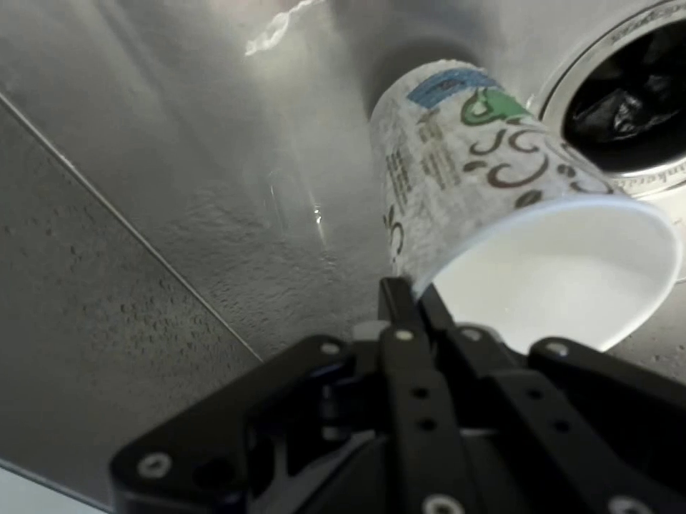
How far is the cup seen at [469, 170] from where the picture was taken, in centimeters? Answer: 16.2 cm
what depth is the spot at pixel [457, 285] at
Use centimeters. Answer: 21.3 cm
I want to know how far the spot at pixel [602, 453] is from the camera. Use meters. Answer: 0.083 m
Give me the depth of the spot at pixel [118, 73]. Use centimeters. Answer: 22.8 cm
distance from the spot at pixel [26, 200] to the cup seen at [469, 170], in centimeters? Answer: 19.2 cm
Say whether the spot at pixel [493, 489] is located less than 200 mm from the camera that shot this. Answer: Yes
